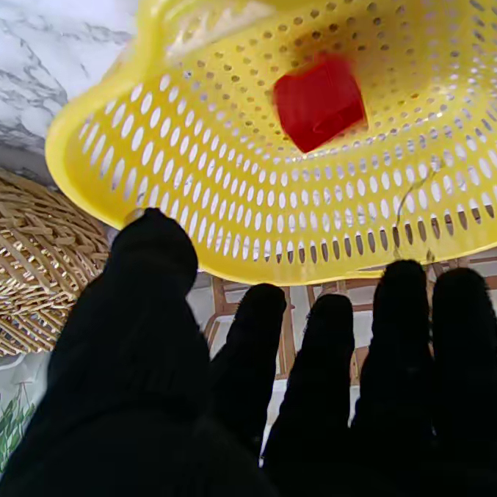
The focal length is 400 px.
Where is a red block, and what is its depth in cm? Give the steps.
Location: (317, 95)
Endpoints: (281, 120), (358, 86)
Size in the image = √((358 - 281)² + (120 - 86)²) = 84 px
Physical size ≈ 3.5 cm
Depth = focal length × physical size / size in the image = 400 × 3.5 / 84 = 16.7 cm
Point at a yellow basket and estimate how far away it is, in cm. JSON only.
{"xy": [480, 48], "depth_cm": 15.2}
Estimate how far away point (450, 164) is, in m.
0.201
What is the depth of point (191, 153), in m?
0.183
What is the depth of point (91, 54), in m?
0.164
